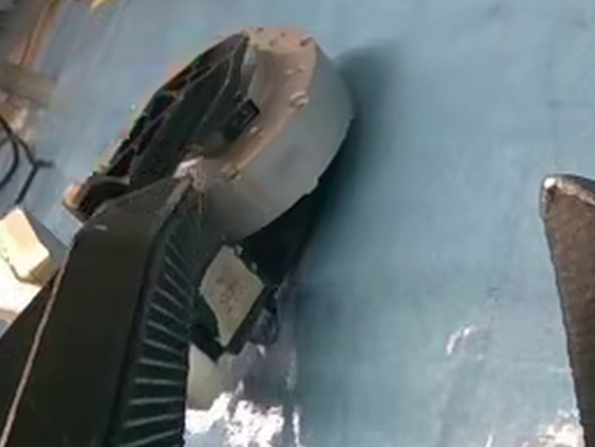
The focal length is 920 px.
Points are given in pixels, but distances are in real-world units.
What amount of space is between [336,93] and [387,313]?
0.084 metres

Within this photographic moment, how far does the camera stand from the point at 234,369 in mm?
347

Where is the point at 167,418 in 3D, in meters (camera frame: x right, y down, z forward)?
(-0.011, 0.016, 0.079)

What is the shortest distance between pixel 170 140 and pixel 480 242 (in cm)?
11.8

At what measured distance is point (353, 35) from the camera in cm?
36.3

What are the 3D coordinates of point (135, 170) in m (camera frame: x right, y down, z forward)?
(-0.056, -0.019, 0.319)

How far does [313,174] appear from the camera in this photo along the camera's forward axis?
314 mm

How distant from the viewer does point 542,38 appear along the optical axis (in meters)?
0.255

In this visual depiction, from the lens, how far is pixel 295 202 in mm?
340

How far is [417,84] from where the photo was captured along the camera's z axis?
308 millimetres

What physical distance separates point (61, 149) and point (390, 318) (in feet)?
1.830

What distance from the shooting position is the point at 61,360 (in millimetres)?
70

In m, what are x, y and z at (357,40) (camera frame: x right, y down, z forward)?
(0.024, -0.073, 0.359)

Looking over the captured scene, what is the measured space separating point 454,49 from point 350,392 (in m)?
0.112

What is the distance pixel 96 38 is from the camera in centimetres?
80.4

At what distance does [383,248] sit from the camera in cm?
29.3
